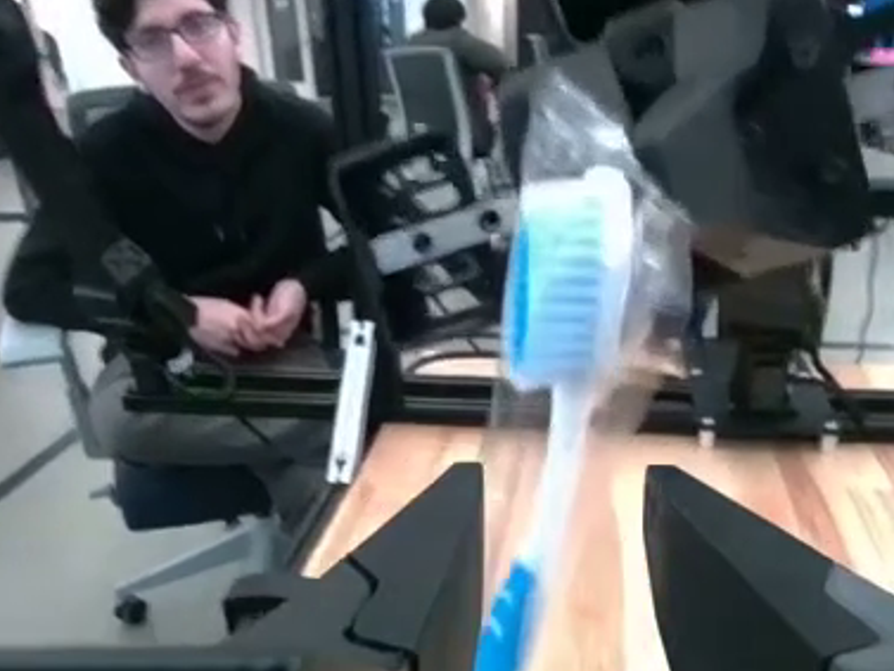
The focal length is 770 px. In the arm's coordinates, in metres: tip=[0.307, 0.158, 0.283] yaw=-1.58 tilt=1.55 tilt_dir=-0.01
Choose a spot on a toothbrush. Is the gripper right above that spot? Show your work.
Toothbrush: pixel (563, 269)
Spot straight below the gripper: (566, 496)
Gap right in the picture: about 0.000 m
Gap up in the picture: about 0.004 m
Picture right, in the arm's axes = (cos(yaw), sin(yaw)) = (cos(-1.58), sin(-1.58)) = (-0.009, -1.000)
Picture up, in the arm's axes = (-sin(yaw), cos(yaw)) = (1.000, -0.009)
Move = gap right * picture right + gap up * picture up = 0.000 * (-0.009, -1.000) + 0.004 * (1.000, -0.009) = (0.004, 0.000) m
Target = tip + move = (0.307, 0.158) + (0.004, 0.000) = (0.311, 0.158) m
Length of the move = sqrt(0.004^2 + 0.000^2) = 0.004 m
Lined up (within 0.02 m)? 0.004 < 0.02, so yes
